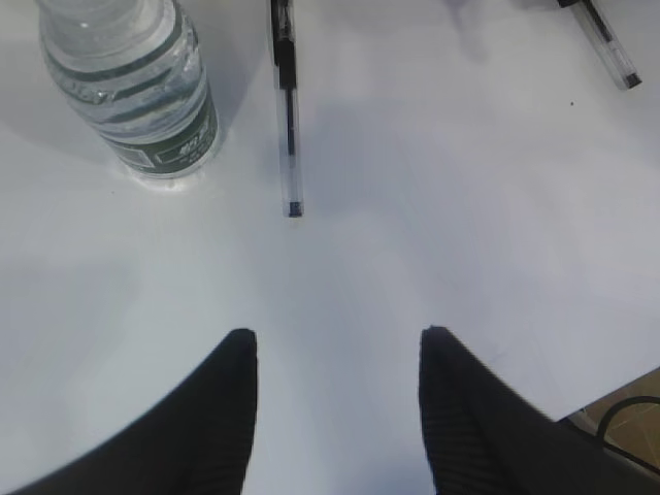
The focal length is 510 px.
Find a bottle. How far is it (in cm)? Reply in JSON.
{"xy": [122, 59], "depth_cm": 17.9}
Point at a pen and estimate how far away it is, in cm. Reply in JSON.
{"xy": [292, 183], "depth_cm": 32.0}
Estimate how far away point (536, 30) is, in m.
0.36
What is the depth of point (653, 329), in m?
0.34
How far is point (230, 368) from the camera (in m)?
0.10
